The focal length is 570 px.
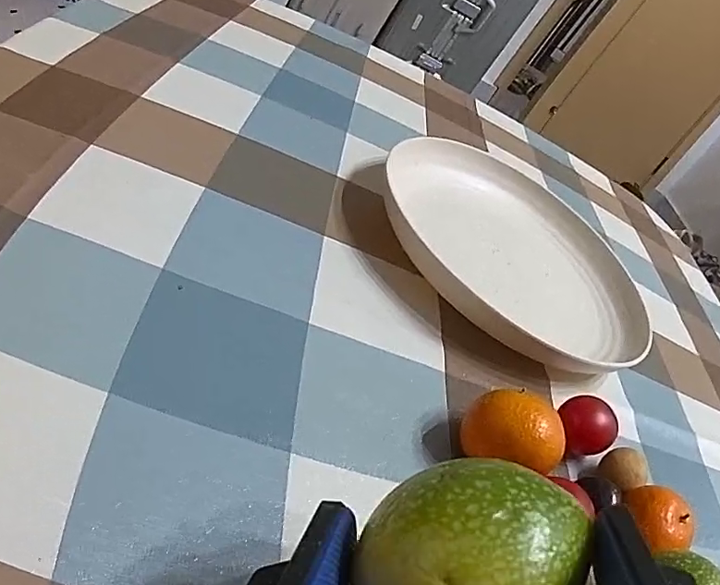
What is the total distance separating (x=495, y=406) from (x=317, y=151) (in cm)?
21.0

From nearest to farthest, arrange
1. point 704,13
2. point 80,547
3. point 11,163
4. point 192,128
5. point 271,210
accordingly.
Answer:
point 80,547, point 11,163, point 271,210, point 192,128, point 704,13

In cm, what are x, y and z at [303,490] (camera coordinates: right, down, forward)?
(-2.0, 6.4, 18.0)

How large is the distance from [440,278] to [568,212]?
0.632 feet

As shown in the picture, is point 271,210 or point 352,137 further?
point 352,137

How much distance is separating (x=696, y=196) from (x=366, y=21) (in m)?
1.717

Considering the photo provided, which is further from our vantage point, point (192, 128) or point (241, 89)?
point (241, 89)

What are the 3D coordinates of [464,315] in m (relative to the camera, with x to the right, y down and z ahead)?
(0.051, 0.011, 0.277)

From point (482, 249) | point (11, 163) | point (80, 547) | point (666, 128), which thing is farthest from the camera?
point (666, 128)

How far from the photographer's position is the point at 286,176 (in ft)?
1.027

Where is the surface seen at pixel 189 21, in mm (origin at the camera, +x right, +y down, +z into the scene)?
(-149, -224, 420)

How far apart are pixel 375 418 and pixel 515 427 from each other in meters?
0.054

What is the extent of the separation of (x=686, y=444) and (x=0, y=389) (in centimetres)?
36.4

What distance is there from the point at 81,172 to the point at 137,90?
0.313ft

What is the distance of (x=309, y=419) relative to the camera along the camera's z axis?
0.666 ft

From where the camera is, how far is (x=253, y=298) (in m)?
0.235

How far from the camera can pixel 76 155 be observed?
0.247 meters

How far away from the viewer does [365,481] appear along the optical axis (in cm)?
19.3

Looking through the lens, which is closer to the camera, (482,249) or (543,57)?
(482,249)

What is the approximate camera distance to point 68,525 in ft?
0.448

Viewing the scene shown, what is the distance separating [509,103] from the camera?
2226mm

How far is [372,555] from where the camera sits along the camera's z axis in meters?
0.102

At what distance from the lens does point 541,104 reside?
6.775ft
